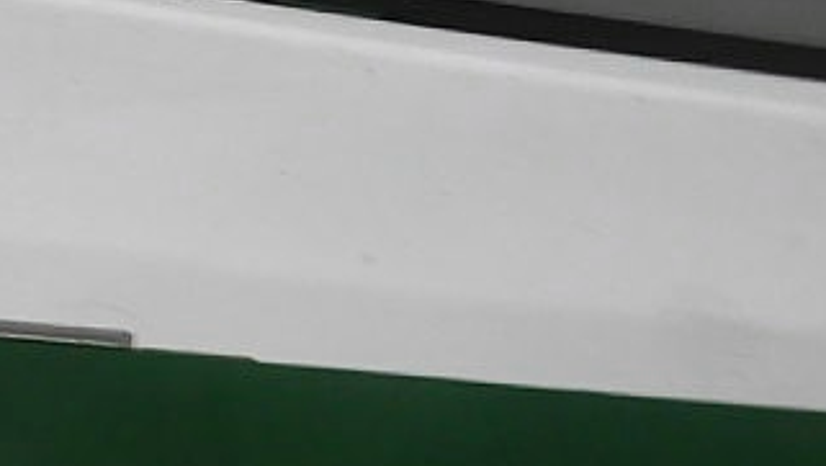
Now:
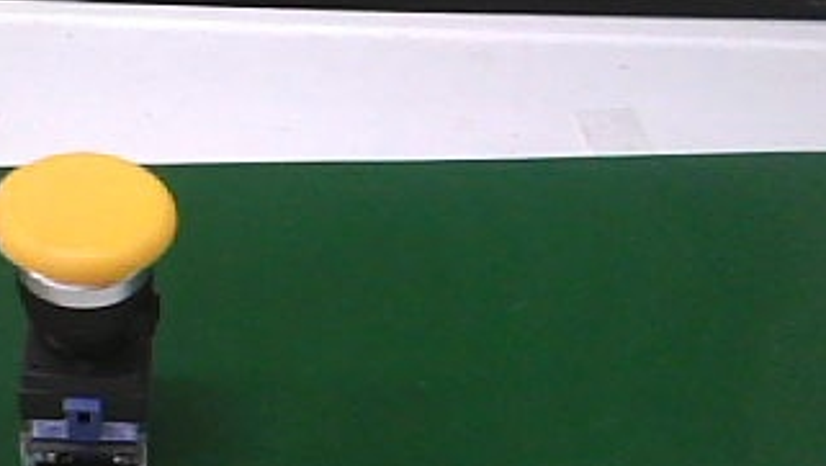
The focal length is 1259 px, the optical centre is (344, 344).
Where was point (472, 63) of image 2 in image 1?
[814, 159]
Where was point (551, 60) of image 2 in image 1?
out of view
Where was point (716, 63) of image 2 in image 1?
out of view
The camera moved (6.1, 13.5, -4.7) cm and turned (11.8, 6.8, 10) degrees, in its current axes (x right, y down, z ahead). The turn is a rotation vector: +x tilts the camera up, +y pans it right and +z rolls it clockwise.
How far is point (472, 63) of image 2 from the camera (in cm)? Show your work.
Match in image 1: (814, 159)
Lens distortion: small
With the camera's turn undone = (814, 159) rotated by (-11.8, -6.8, -10) degrees = (630, 358)
Shift in y = 358 − 63 = 295 px
Pixels from centre = 358 − 344 = 14 px
Depth = (focal length × move down − pixels from centre × move ahead) / shift = (1259 × 13.5 − 14 × (-4.7)) / 295 = (16996.5 − (-65.8)) / 295 = 17062.3 / 295 = 57.8 cm
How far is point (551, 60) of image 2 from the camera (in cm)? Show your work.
Match in image 1: out of view, so can't triangulate
Estimated depth ≈ 58.6 cm
